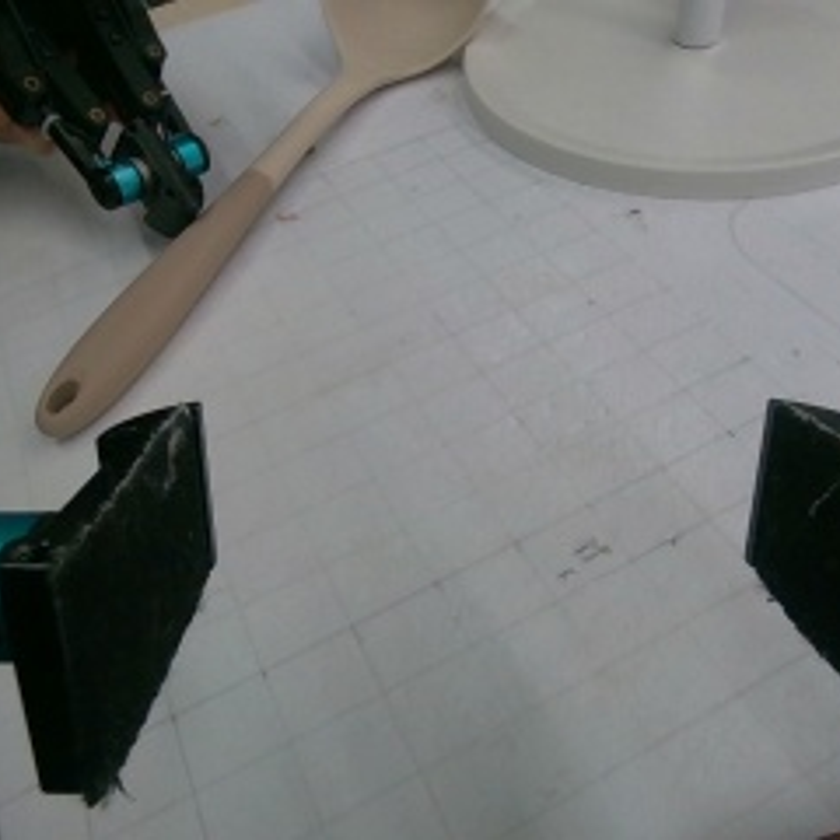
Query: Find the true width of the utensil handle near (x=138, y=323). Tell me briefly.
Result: Best guess: 2.3 cm.
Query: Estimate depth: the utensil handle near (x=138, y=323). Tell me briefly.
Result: 26.1 cm from the camera.
